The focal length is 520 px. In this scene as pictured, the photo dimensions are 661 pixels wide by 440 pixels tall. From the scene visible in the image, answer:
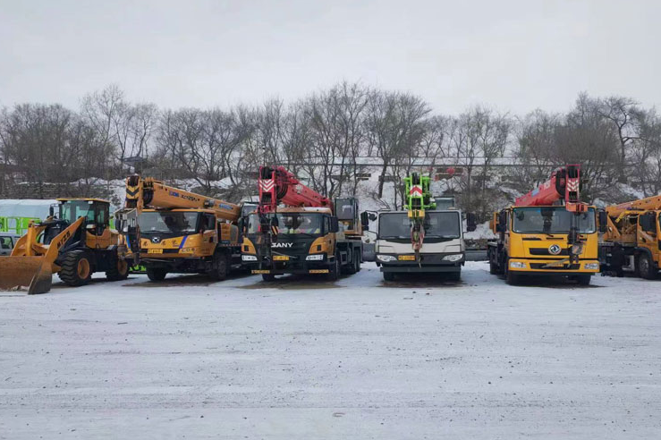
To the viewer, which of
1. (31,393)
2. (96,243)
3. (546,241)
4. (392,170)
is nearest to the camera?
(31,393)

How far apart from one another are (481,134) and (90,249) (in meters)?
45.0

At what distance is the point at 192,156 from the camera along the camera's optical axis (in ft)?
181

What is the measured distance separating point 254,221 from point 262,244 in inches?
35.8

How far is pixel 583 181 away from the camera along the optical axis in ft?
48.2

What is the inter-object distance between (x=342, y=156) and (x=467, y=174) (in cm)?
1264

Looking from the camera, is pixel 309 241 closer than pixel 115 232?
Yes

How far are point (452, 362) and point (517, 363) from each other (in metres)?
0.78

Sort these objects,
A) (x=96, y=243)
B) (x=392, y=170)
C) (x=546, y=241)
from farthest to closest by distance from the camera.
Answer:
(x=392, y=170)
(x=96, y=243)
(x=546, y=241)

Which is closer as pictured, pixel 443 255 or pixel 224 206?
pixel 443 255

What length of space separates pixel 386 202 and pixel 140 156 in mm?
27508

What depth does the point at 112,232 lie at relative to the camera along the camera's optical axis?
61.8 feet

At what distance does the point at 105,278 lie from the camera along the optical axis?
764 inches

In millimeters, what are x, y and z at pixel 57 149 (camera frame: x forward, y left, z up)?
(51197, 25792, 6618)

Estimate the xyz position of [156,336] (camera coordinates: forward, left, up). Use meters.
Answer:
(8.09, 2.66, -1.79)

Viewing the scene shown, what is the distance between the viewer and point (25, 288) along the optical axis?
14.4m

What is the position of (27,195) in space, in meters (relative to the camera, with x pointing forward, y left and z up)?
(48.26, 27.03, 2.16)

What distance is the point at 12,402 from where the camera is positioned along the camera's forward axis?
511 centimetres

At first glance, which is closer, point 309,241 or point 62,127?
point 309,241

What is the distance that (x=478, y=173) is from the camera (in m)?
49.8

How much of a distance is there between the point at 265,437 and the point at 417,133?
45.4 m

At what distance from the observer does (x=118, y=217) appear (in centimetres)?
1692

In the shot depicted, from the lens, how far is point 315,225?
16.4 m
